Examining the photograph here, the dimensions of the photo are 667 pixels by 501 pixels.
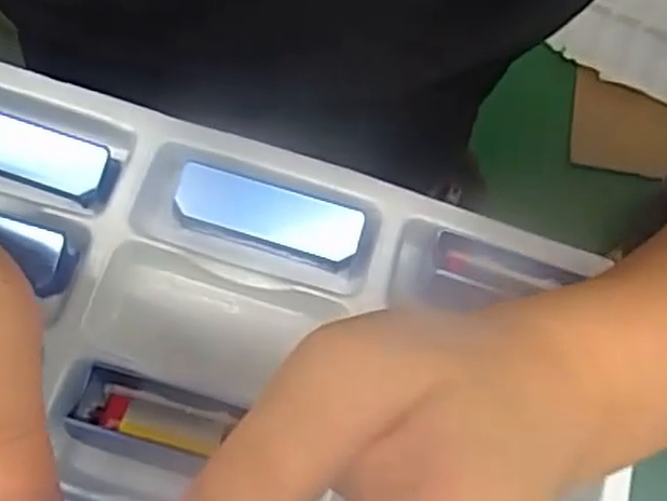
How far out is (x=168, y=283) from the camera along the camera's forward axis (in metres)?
0.336

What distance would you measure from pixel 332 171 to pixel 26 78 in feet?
0.463

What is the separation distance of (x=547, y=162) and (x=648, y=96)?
19.6 cm

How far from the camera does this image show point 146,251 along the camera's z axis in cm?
33.7

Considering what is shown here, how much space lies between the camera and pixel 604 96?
133.3 cm

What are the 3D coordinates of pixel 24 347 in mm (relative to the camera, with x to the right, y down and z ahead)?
(-68, 21, 168)

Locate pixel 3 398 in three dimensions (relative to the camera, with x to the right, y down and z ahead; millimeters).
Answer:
(-68, 30, 157)

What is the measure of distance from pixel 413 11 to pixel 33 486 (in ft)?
0.789

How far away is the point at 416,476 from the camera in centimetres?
15.4

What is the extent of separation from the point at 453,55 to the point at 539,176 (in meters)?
1.001

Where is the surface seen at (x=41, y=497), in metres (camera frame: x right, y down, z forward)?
(-0.058, 0.048, 0.152)

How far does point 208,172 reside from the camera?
32.5 centimetres

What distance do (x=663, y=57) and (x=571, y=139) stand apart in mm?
201

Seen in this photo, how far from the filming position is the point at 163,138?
331 mm

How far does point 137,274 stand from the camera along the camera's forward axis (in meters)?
0.335

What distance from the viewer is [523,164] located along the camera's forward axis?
131.7 cm

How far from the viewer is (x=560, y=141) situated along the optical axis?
4.314 feet
